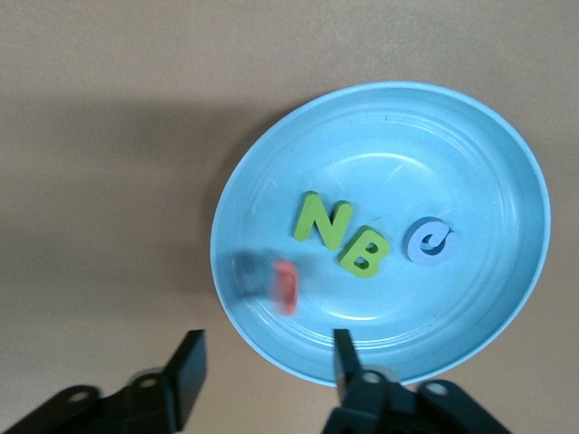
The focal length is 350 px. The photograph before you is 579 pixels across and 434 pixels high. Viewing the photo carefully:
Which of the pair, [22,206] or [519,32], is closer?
[519,32]

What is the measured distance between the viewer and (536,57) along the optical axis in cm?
19.1

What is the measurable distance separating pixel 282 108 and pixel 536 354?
0.859 feet

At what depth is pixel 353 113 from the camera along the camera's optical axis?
19.1 centimetres

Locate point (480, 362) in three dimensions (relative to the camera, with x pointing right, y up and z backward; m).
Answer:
(0.145, -0.110, -0.265)

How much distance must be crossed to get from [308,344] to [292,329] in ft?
0.051

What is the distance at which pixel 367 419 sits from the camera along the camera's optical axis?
0.088 metres

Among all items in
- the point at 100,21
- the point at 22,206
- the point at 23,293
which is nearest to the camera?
the point at 100,21

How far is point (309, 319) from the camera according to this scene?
0.240 meters

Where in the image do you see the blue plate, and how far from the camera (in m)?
(469, 135), 0.195 m

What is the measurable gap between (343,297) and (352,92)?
0.434ft

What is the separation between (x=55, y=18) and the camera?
0.179m

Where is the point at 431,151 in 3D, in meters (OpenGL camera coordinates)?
(0.081, 0.039, -0.203)

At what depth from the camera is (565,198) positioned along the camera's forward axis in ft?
0.722

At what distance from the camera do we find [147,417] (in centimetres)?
9.0

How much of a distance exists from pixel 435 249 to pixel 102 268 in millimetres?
218

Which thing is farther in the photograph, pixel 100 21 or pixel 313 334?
pixel 313 334

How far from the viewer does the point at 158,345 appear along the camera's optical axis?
0.254m
